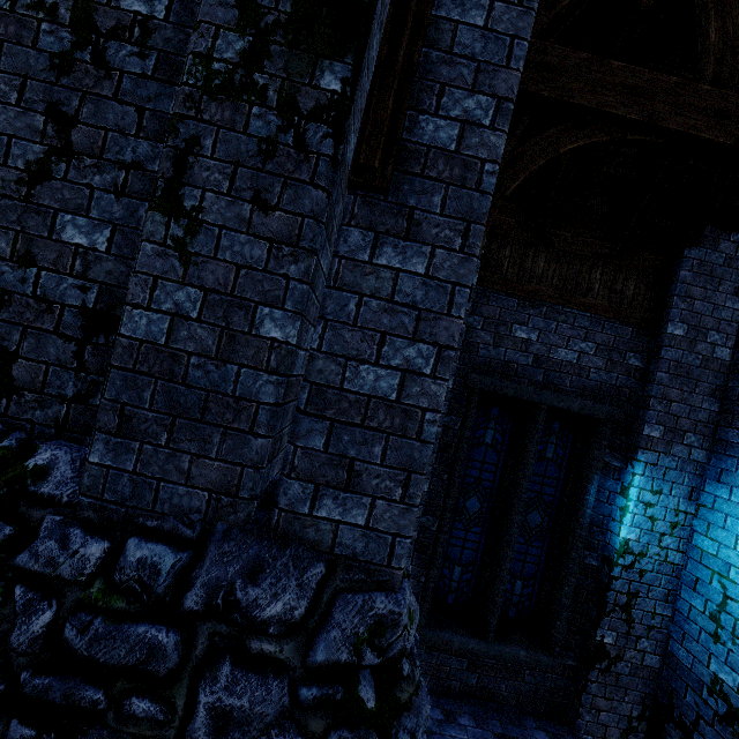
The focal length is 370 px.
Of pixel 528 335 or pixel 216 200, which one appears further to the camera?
pixel 528 335

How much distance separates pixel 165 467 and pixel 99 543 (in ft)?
1.59

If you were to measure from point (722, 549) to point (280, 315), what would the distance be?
6.48m

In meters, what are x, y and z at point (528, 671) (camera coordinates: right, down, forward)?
(2.35, 4.46, 5.46)

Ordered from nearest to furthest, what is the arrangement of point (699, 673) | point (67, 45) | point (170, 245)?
point (170, 245), point (67, 45), point (699, 673)

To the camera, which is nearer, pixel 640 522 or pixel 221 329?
pixel 221 329

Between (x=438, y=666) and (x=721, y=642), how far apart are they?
3.63 m

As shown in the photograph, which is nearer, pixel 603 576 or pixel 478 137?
pixel 478 137

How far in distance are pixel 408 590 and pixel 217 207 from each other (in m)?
2.52

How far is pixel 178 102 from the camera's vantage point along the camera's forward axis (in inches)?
83.0

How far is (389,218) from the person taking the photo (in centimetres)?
213

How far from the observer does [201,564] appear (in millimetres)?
1979

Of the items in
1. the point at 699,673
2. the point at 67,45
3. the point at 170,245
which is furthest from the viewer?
the point at 699,673

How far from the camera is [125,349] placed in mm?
2086

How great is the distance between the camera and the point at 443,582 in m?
5.79

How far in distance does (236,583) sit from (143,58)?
10.7 ft

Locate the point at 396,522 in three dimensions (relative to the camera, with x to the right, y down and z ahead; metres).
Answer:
(0.16, 0.88, 2.13)

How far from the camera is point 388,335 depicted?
2.13 meters

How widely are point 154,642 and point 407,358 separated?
1.91m

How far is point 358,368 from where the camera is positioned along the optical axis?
212cm

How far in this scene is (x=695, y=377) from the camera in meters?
5.26

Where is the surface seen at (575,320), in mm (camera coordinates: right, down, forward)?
(3070, -731, 5504)

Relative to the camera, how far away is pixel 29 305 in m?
2.36
